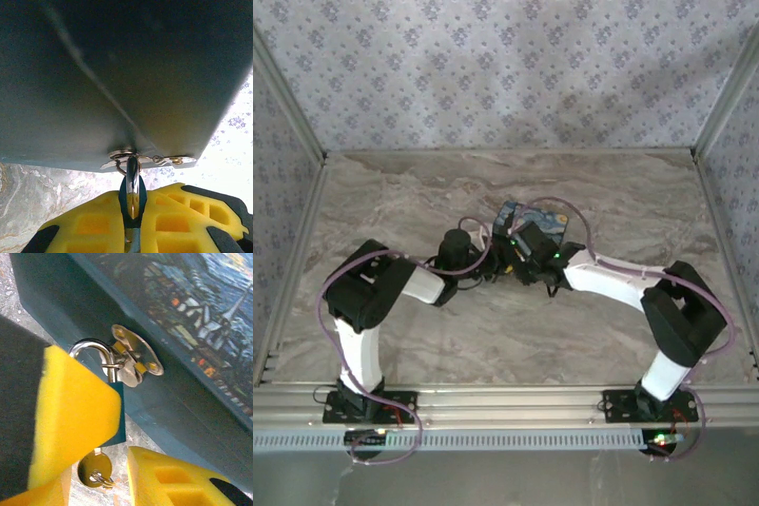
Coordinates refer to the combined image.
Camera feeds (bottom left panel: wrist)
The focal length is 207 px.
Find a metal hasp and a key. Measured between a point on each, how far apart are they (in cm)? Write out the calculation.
Metal hasp: at (133, 361), depth ≈ 8.7 cm
Key: at (95, 468), depth ≈ 7.9 cm
Gap across the image ≈ 4.5 cm
Depth gap = 8.7 - 7.9 = 0.8 cm
Total distance = √(gap across the image² + depth gap²) = √(4.5² + 0.8²) = 4.6 cm
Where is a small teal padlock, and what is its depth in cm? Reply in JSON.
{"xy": [122, 431], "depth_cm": 8.0}
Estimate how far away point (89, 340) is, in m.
0.09
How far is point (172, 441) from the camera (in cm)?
12.7
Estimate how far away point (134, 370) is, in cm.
9.0
